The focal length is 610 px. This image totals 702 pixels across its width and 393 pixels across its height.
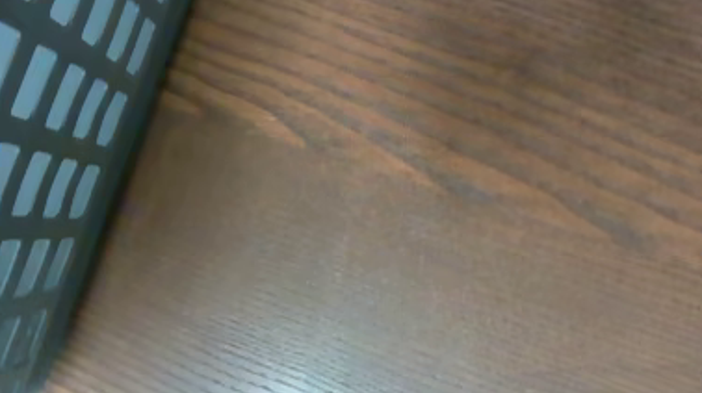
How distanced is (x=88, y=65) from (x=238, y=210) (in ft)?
0.357

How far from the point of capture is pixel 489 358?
30.0 centimetres

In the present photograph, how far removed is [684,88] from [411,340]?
0.185m

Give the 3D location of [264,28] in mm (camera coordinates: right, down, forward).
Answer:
(-47, -91, 333)

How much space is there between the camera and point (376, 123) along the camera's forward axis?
32.0 cm

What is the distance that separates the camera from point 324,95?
1.067ft

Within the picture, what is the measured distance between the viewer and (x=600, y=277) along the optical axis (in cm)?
29.7

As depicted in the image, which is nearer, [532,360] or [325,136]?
[532,360]

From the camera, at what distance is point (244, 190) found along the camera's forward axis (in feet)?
1.068

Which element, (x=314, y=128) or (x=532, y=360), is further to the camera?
(x=314, y=128)

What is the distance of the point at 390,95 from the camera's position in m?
0.321

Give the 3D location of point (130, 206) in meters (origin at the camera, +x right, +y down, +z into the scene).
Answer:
(-0.122, 0.006, 0.333)

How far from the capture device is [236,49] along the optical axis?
334mm

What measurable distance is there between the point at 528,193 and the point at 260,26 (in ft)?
0.551

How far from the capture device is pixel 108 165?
30.3 cm

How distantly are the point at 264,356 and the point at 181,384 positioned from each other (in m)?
0.049

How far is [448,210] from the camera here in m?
0.310

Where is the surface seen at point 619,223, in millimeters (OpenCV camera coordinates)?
(133, 14, 299)

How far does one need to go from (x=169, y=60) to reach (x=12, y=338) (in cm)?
16.6

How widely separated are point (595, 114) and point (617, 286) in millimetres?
87

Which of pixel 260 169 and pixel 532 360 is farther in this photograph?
pixel 260 169
